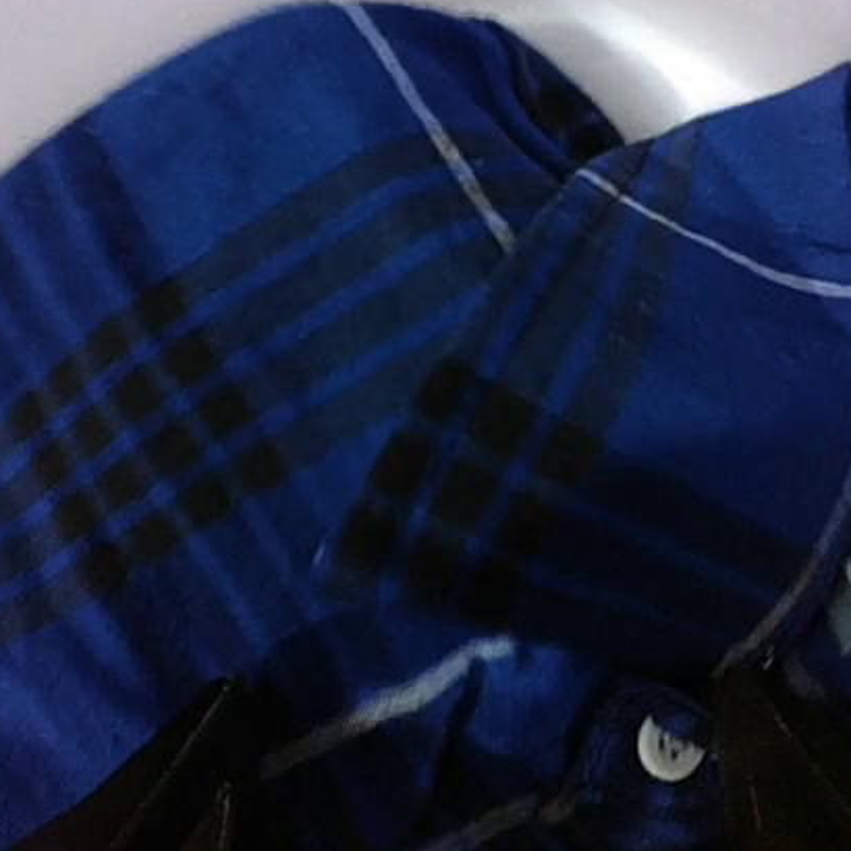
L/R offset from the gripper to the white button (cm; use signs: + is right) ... +2.4
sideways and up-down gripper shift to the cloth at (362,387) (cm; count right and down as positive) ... -1.7, -4.3
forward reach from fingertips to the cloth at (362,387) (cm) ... 2.2
